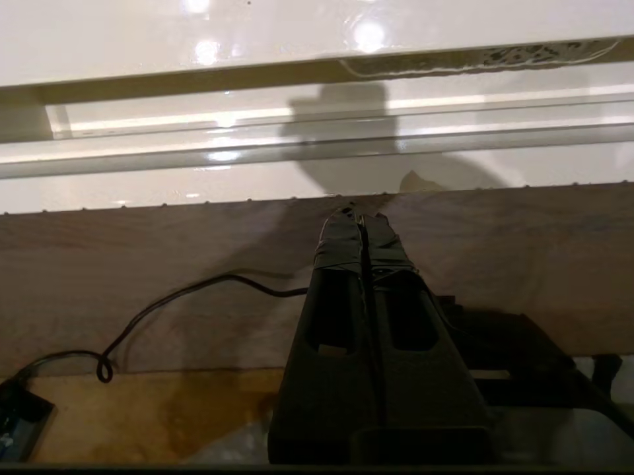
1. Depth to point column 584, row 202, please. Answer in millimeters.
roughly 616 mm
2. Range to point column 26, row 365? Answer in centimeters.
roughly 78.4 cm
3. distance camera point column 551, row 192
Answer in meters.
roughly 0.614 m
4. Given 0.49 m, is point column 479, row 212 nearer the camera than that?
no
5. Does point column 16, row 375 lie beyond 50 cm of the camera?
yes
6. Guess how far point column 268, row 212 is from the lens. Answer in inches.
roughly 25.6 in
